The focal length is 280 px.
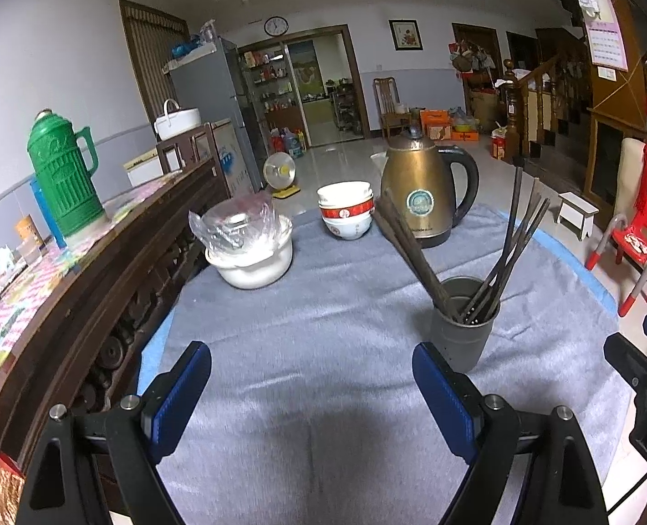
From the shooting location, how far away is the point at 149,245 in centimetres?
51.5

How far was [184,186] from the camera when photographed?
2.215ft

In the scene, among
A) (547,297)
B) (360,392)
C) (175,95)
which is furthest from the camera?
(175,95)

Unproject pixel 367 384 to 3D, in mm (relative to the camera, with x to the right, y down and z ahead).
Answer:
(57, 154, 327)

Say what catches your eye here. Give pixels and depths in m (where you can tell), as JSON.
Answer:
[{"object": "grey metal holder", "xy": [462, 329], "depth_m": 0.258}, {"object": "gold kettle", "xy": [424, 194], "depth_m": 0.482}, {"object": "grey tablecloth", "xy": [319, 321], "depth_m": 0.435}, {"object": "dark wooden sideboard", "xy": [83, 276], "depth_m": 0.319}, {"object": "plastic bag", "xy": [249, 248], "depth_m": 0.472}, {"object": "green thermos", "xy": [62, 176]}]

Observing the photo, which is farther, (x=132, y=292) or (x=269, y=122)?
(x=269, y=122)

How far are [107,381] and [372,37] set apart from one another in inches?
195.26

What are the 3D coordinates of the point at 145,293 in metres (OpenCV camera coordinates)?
(-0.362, 0.062, 0.484)

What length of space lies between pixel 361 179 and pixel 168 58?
2.574 m

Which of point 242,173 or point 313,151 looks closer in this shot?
point 242,173

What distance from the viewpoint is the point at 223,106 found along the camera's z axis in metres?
2.371

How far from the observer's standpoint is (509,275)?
253 millimetres

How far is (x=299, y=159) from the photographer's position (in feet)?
12.677

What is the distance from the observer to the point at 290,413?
30.9 centimetres

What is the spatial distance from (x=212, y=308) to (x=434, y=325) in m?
0.400

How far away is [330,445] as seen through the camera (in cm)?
26.8

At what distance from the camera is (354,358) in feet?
1.200

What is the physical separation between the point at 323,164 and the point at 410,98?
2089mm
